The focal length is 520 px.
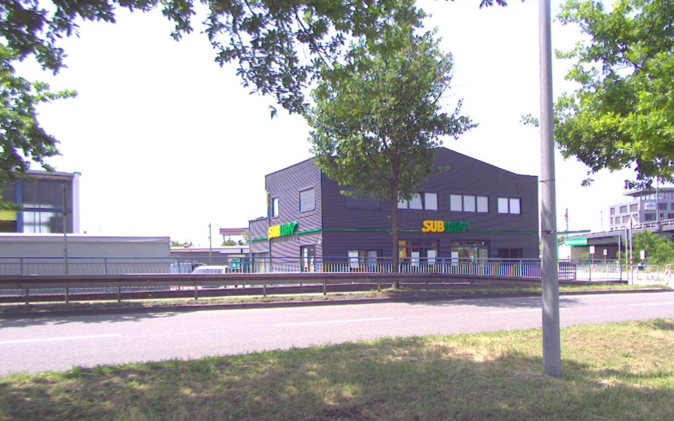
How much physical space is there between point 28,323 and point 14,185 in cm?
1775

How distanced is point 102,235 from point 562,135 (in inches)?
527

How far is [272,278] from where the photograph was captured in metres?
14.8

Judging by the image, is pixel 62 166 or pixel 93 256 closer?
pixel 93 256

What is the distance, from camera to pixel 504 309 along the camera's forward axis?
1314 cm

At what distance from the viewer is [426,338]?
284 inches

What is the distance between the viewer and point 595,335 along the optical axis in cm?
834

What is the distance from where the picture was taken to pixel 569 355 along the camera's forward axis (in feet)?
22.6

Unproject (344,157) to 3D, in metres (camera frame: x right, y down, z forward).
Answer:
(0.24, -1.61, 16.65)

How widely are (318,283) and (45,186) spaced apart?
1540 centimetres

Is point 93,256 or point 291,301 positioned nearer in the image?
point 291,301

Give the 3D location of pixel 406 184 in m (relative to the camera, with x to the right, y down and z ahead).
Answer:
(2.43, -0.84, 18.12)

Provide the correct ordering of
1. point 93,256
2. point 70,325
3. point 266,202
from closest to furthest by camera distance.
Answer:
point 70,325
point 93,256
point 266,202

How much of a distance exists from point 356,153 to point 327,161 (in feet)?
3.42

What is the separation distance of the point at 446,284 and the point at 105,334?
40.0ft

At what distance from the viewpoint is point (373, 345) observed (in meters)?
6.94

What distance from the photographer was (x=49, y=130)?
12.1 meters

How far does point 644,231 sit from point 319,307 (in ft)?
236

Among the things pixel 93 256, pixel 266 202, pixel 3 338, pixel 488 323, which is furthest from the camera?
pixel 266 202

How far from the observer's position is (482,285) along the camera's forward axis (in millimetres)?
18146

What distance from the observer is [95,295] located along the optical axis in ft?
43.0

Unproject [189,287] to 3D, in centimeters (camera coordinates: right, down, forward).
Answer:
(-479, 240, 1666)
